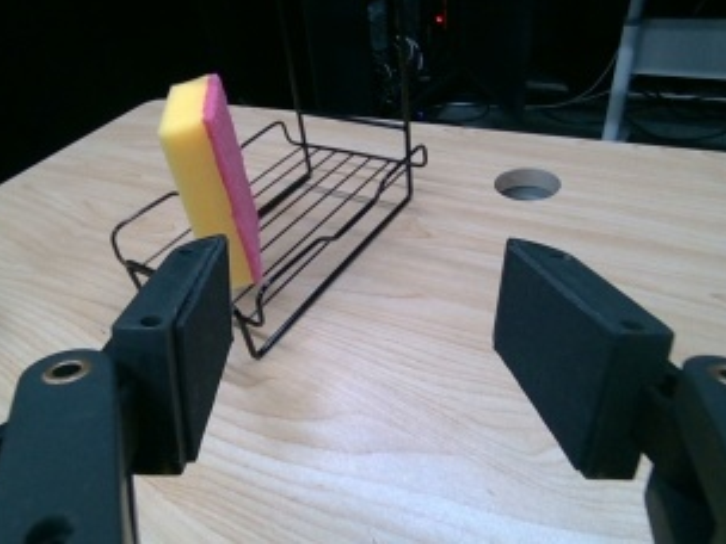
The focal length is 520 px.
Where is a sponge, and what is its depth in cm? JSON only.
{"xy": [201, 146], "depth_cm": 25.9}
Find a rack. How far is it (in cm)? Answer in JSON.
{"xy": [330, 192], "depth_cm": 45.9}
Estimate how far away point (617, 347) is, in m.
0.070
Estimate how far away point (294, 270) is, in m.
0.381
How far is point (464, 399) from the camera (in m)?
0.271
